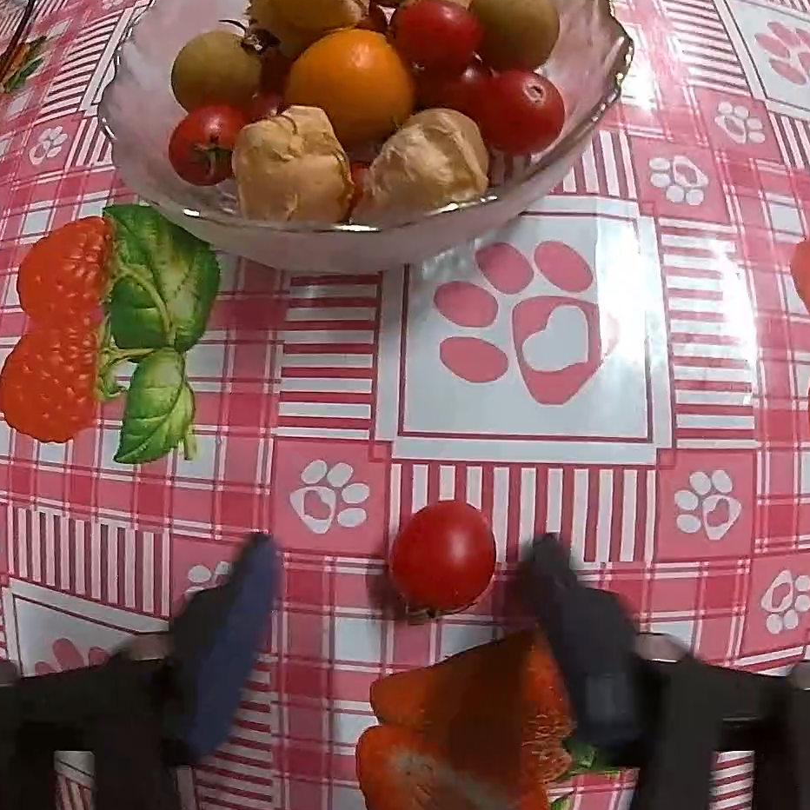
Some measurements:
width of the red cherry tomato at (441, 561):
0.026 m.
